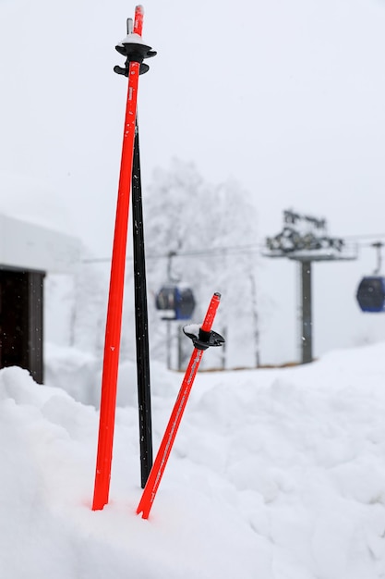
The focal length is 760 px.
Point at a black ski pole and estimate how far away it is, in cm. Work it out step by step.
Location: (140, 322)
Endpoints: (138, 128), (143, 486)
Size in the image = sqrt((143 - 138)**2 + (486 - 128)**2) = 358 px
Actual size ~ 57.9 cm
Distance = focal length * actual size / size in the image = 760 * 57.9 / 358 = 122.9 cm
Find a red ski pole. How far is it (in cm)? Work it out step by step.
Location: (118, 264)
Endpoints: (100, 509), (137, 6)
Size in the image = sqrt((137 - 100)**2 + (509 - 6)**2) = 504 px
Actual size ~ 75.5 cm
Distance = focal length * actual size / size in the image = 760 * 75.5 / 504 = 113.8 cm
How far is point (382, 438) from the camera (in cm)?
180.5
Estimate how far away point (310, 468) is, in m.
1.764
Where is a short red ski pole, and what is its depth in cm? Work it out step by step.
Location: (179, 404)
Endpoints: (142, 517), (218, 293)
Size in the image = sqrt((218 - 142)**2 + (517 - 293)**2) = 237 px
Actual size ~ 35.3 cm
Distance = focal length * actual size / size in the image = 760 * 35.3 / 237 = 113.2 cm
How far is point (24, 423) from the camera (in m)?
1.292
